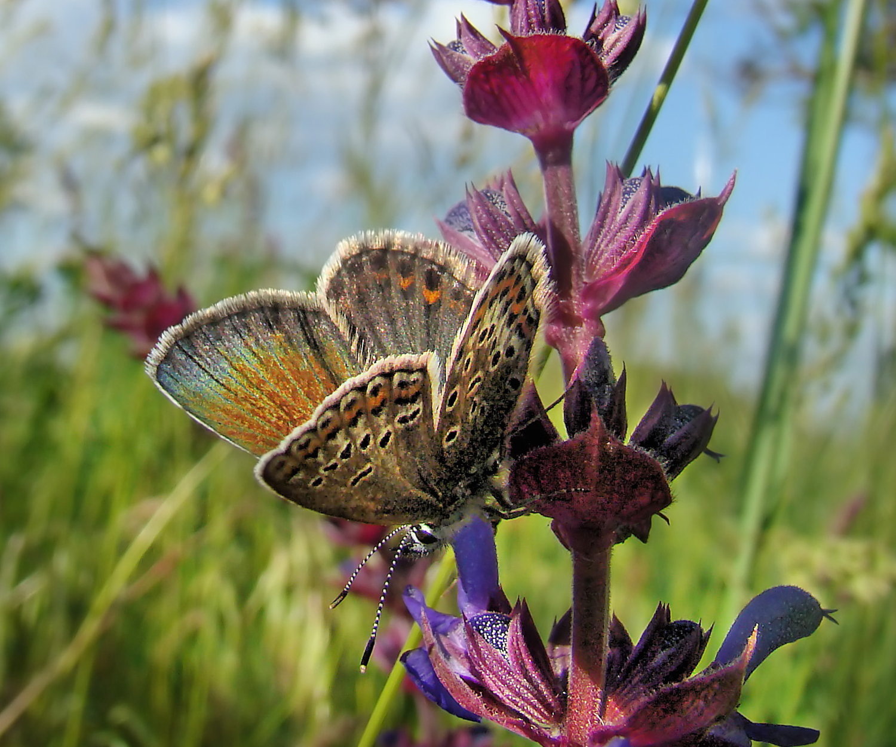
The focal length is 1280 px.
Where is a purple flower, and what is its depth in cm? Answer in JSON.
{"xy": [635, 673], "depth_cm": 4.9}
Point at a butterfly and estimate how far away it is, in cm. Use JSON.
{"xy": [372, 379], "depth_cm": 5.1}
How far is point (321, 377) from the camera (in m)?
0.054
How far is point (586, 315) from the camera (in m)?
0.049
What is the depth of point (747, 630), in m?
0.050
